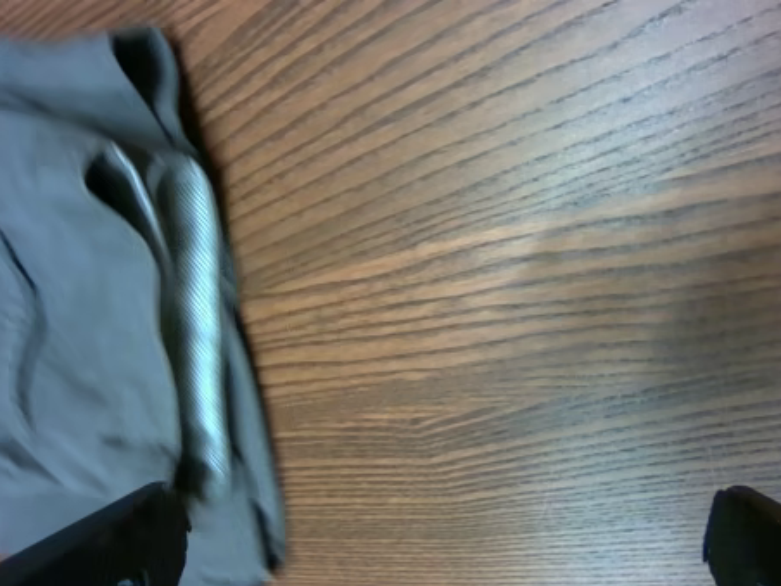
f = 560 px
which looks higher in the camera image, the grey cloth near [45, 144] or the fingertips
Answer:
the grey cloth near [45, 144]
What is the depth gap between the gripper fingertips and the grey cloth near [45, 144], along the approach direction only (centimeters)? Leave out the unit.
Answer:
19.0
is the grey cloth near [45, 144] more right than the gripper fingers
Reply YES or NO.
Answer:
NO
